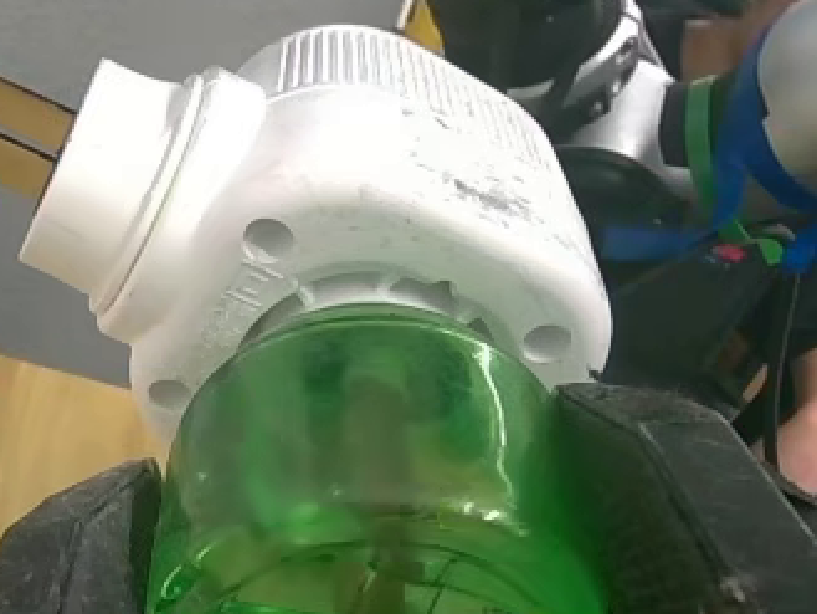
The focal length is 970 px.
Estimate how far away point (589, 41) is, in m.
0.319
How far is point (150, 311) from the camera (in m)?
0.113
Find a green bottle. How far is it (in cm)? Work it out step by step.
Location: (376, 590)
Endpoints: (157, 534), (577, 534)
Apparent span = 577 − 157 = 420 px
True span ≈ 4.0 cm
Distance = focal length × true span / apparent span = 970 × 4.0 / 420 = 9.2 cm
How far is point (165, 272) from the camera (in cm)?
11.1
